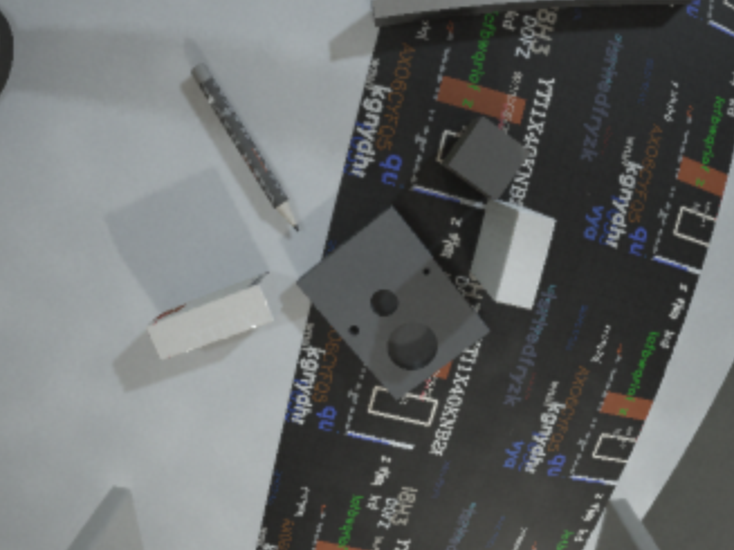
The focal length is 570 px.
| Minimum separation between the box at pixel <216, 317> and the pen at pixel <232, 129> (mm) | 32 |
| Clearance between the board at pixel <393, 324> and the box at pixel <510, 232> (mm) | 14 |
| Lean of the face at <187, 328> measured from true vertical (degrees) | 90 |
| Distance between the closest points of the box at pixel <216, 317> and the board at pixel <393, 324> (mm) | 16 |
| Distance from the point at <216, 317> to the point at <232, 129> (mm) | 116 |
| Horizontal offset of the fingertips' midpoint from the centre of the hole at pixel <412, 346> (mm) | 58 |
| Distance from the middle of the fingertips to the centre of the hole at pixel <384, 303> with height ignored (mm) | 25 |
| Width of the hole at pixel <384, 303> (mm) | 18 |
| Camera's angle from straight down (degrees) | 12 |
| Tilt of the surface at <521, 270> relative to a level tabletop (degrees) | 0 |
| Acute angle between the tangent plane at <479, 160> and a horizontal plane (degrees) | 0 |
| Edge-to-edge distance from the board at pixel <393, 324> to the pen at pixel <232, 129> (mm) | 23 |
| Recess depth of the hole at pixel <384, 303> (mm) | 12 |
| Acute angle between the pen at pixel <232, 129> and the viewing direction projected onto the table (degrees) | 35 |
